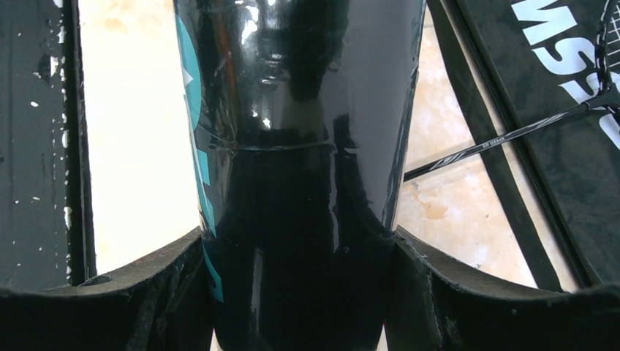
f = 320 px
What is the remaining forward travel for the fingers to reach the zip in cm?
2.6 cm

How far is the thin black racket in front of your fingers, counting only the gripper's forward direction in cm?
13.7 cm

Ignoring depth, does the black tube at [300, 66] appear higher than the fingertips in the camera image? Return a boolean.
true

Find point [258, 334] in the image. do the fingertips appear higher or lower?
higher

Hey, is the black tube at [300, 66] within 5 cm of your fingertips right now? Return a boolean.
false

